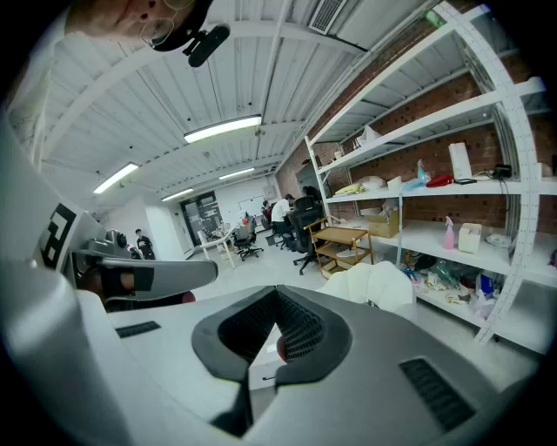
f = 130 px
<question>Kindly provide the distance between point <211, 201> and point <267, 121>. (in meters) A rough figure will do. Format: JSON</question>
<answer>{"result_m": 3.75}</answer>
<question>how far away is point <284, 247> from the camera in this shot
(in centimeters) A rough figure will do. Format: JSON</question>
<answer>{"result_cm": 332}</answer>
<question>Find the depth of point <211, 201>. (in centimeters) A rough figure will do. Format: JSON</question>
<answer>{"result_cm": 493}</answer>
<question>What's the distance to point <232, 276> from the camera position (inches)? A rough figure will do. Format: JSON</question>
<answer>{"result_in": 98}</answer>
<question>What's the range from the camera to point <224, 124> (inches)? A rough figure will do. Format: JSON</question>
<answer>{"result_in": 62}</answer>
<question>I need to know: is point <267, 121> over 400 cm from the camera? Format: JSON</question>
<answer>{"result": false}</answer>
